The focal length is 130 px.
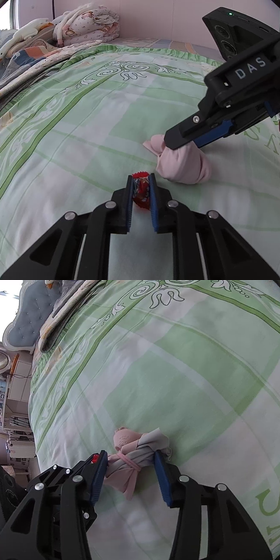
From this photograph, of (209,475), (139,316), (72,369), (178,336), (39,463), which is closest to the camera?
(209,475)

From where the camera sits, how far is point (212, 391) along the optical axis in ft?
0.344

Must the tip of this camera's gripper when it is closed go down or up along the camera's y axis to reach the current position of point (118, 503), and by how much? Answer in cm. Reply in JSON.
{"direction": "down", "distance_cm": 6.9}

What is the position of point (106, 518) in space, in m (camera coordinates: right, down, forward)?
(-0.046, 0.143, 0.148)

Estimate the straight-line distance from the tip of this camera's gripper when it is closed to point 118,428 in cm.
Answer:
4.2

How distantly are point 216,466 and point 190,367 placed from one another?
9.5 cm

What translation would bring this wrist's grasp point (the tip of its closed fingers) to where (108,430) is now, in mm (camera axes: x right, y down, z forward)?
(-32, -23, 36)

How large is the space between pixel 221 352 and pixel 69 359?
12.24 inches

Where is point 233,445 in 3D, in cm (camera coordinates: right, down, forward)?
(7.8, 2.1, 8.9)

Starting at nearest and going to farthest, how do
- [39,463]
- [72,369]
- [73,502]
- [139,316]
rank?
[73,502] < [139,316] < [72,369] < [39,463]

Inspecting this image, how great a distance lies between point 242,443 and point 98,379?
0.200 m

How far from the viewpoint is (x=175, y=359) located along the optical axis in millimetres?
126

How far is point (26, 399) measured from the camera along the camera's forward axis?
1309mm

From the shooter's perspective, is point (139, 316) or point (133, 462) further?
point (139, 316)

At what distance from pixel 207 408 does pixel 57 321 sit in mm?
583

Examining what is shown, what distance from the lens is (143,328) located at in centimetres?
15.5

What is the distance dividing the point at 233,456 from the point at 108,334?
0.252 metres

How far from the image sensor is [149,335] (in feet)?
0.488

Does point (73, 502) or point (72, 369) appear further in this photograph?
point (72, 369)

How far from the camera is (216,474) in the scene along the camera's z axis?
0.093m

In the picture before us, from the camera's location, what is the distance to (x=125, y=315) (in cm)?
18.1

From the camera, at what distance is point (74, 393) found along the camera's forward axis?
0.223m

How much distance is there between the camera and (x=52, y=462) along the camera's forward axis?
0.247 metres

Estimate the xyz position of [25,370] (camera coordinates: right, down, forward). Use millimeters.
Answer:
(-1349, -600, 1042)

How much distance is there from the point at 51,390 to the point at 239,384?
0.384 m

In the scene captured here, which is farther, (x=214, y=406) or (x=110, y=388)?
(x=110, y=388)

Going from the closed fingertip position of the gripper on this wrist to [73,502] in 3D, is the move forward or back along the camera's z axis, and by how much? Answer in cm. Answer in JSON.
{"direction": "back", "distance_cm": 7.6}
